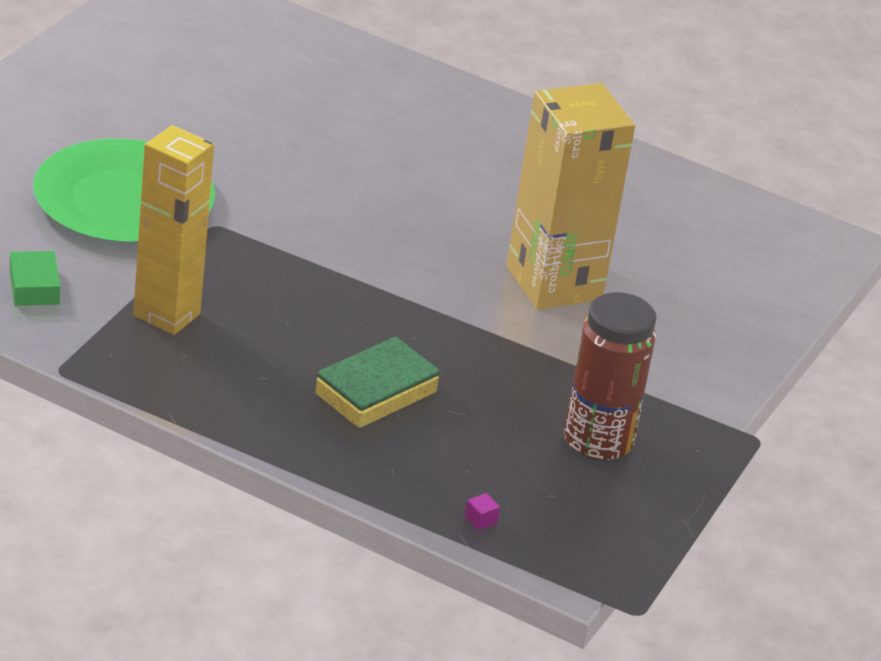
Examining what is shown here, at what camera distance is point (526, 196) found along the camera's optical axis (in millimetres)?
2584

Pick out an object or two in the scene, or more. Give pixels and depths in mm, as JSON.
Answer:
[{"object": "sponge", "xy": [376, 382], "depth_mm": 2446}, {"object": "jar", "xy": [611, 376], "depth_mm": 2376}]

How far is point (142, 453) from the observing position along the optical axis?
3695 millimetres

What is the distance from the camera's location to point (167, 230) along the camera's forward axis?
8.029ft

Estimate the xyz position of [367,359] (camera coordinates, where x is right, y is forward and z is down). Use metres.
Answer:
(-0.063, 2.470, 0.025)

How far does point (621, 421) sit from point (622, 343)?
81 mm

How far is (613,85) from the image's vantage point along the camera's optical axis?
4.550 m

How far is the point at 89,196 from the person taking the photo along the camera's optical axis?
8.702 feet

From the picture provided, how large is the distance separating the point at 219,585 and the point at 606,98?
1.178m

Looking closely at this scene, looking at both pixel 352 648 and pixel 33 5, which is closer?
pixel 352 648

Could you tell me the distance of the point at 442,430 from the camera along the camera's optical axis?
244.4 cm

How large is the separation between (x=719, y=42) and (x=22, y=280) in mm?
2371

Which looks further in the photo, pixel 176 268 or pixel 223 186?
pixel 223 186

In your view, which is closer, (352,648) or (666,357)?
(666,357)

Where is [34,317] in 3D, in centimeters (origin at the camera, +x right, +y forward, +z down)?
(-35.3, 250.4, -1.1)

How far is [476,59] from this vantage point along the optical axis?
14.973 ft

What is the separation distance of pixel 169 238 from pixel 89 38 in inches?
19.41

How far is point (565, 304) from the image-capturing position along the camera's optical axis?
260.8cm
